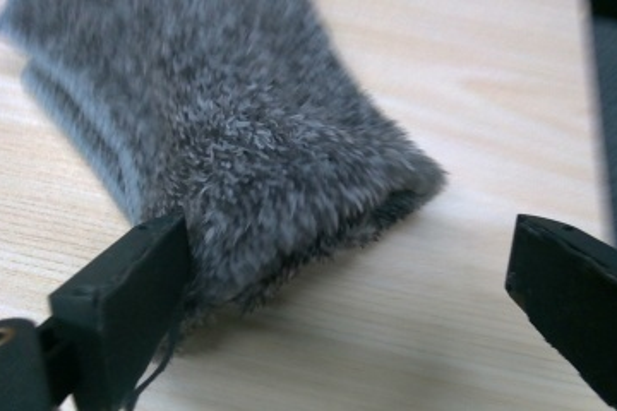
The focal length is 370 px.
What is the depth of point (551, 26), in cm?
17.6
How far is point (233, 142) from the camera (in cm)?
9.8
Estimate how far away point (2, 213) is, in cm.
12.8
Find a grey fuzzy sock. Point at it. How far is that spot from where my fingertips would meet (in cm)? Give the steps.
Where the fingertips would meet: at (345, 233), depth ≈ 11.2 cm
Grey fuzzy sock: at (206, 103), depth ≈ 10.8 cm
Ahead = object depth − fingertip depth = 10.8 − 11.2 = -0.4 cm
Right of the fingertips ≈ -4.1 cm
Down from the fingertips ≈ -3.8 cm
Straight-line distance = √(ahead² + right² + down²) = √((-0.4)² + (-4.1)² + (-3.8)²) = 5.6 cm
